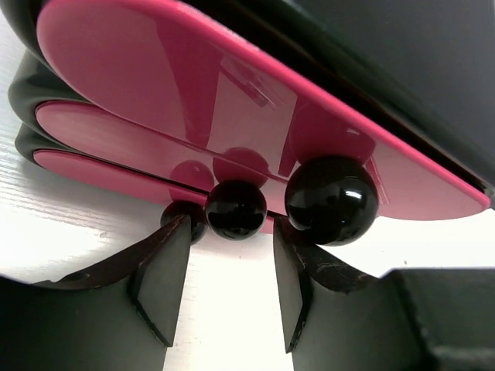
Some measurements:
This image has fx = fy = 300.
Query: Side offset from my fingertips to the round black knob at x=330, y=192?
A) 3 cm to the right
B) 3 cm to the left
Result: A
